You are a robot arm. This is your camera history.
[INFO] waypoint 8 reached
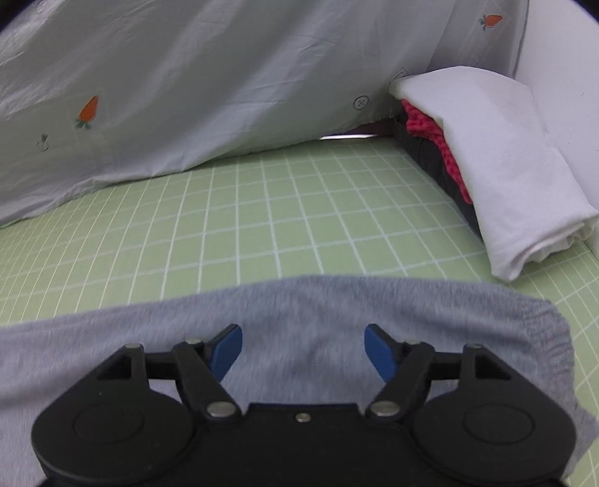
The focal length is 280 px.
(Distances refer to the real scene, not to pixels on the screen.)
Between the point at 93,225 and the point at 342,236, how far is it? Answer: 0.352m
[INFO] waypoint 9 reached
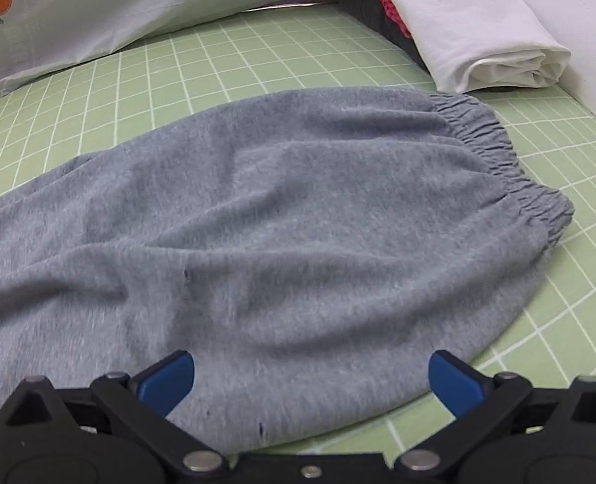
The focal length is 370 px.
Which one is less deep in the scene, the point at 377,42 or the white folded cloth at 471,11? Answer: the white folded cloth at 471,11
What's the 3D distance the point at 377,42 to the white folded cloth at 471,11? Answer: 0.145m
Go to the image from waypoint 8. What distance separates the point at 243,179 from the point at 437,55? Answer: 0.386m
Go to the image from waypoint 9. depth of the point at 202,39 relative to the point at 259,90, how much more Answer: 0.101m
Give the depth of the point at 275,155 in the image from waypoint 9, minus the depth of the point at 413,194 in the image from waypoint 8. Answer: -0.090m
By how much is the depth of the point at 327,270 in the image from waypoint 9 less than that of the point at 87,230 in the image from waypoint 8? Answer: 0.121m
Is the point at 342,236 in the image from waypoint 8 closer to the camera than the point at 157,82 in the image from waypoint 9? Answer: yes
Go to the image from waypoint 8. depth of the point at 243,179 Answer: 0.374m
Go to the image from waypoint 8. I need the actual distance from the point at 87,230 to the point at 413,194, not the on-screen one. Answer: 0.463m
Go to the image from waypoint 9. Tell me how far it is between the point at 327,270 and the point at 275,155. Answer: 0.100m
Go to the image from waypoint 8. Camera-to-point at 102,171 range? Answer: 0.379m
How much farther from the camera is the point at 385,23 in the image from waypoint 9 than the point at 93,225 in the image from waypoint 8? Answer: 0.101m
